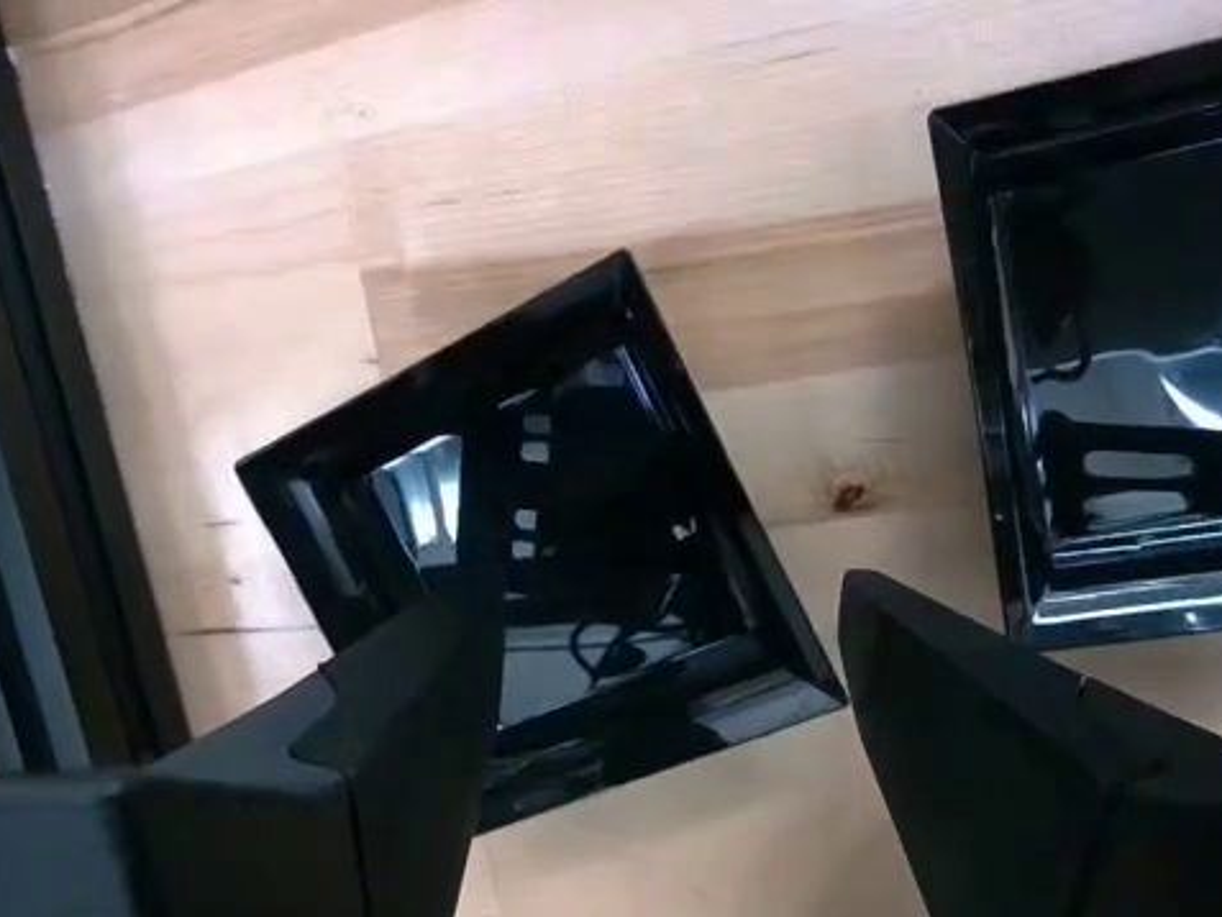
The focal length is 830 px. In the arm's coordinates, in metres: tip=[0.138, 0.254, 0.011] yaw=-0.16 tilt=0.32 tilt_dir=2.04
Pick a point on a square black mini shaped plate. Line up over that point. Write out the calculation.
Square black mini shaped plate: at (516, 485)
Where the gripper would land: (689, 604)
Error right in the image ≈ -0.024 m
Error up in the image ≈ 0.015 m
Image right, in the arm's axes = (cos(yaw), sin(yaw)) = (cos(-0.16), sin(-0.16)) = (0.987, -0.159)
Image up, in the arm's axes = (-sin(yaw), cos(yaw)) = (0.159, 0.987)
Move = error right · image right + error up · image up = -0.024 · (0.987, -0.159) + 0.015 · (0.159, 0.987) = (-0.021, 0.019) m
New position = tip + move = (0.138, 0.254) + (-0.021, 0.019) = (0.117, 0.273) m
Distance to move = √((-0.021)² + 0.019²) = 0.028 m
Lined up to begin with (within 0.02 m)? 0.028 ≥ 0.02, so no
